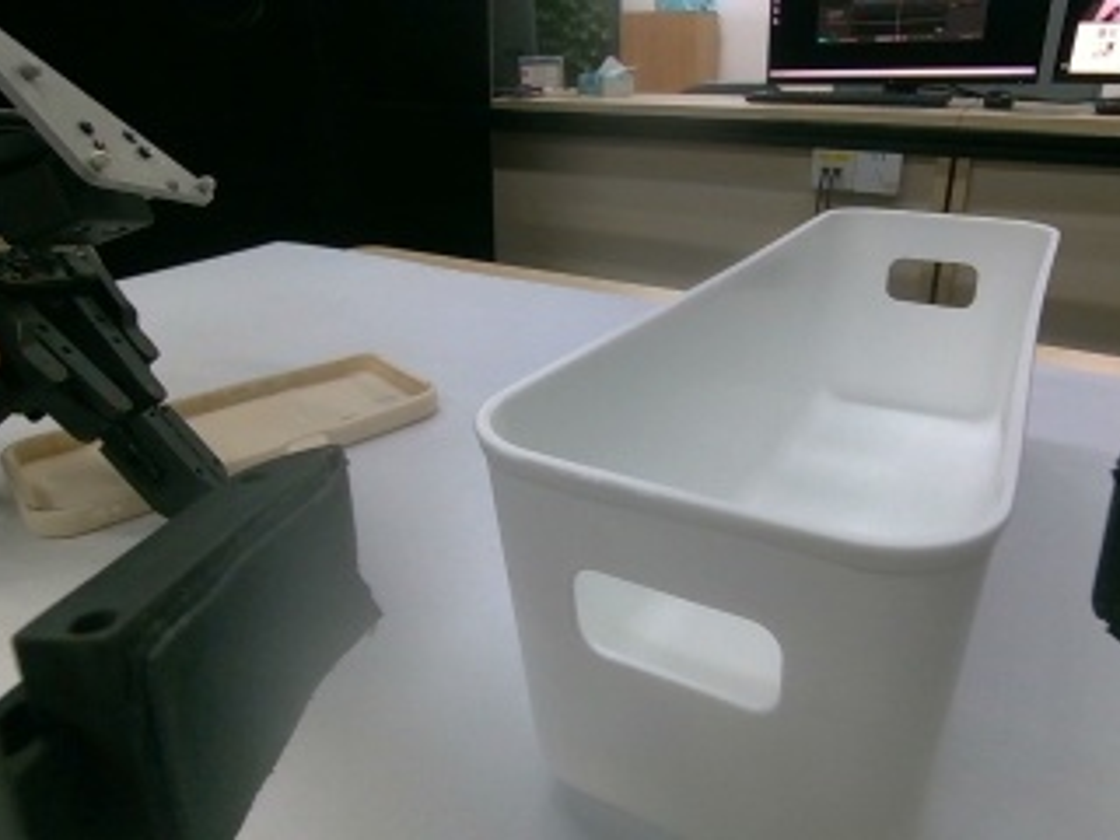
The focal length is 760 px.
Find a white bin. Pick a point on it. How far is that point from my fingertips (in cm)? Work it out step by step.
Where the fingertips would meet: at (716, 462), depth ≈ 11.2 cm
White bin: at (754, 463), depth ≈ 30.9 cm
Ahead = object depth - fingertip depth = 30.9 - 11.2 = 19.7 cm
Right of the fingertips ≈ 3.1 cm
Down from the fingertips ≈ 1.2 cm
Total distance = √(ahead² + right² + down²) = √(19.7² + 3.1² + 1.2²) = 20.0 cm
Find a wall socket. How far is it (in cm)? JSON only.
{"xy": [866, 169], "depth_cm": 146.0}
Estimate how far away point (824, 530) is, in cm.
11.2
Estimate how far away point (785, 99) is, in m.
1.647
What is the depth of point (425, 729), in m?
0.199
